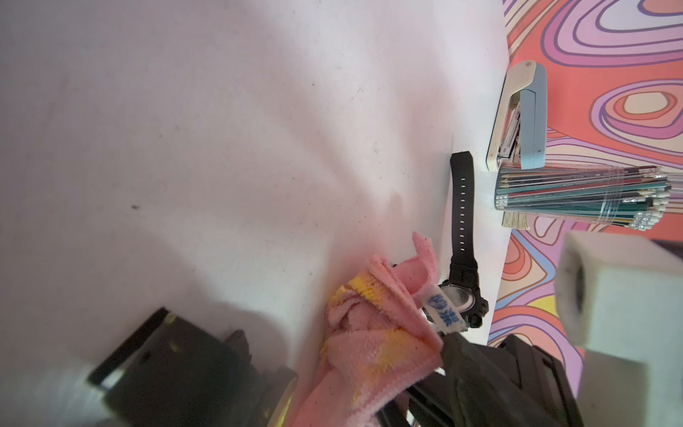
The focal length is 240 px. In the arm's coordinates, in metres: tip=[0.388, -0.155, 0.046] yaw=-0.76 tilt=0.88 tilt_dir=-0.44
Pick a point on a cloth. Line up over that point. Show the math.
Cloth: at (380, 352)
Going straight down, the gripper lands at: (293, 311)
Gap right in the picture ≈ 0.025 m
Gap up in the picture ≈ -0.019 m
Picture right, in the arm's axes = (cos(yaw), sin(yaw)) = (cos(-0.76), sin(-0.76)) = (0.725, -0.689)
Picture up, in the arm's axes = (-sin(yaw), cos(yaw)) = (0.689, 0.725)
Move = gap right × picture right + gap up × picture up = 0.025 × (0.725, -0.689) + (-0.019) × (0.689, 0.725) = (0.005, -0.031) m
New position = tip + move = (0.388, -0.155) + (0.005, -0.031) = (0.393, -0.186) m
Distance to move = √(0.005² + (-0.031)²) = 0.031 m
Lined up before the move (within 0.02 m)? 0.031 ≥ 0.02, so no
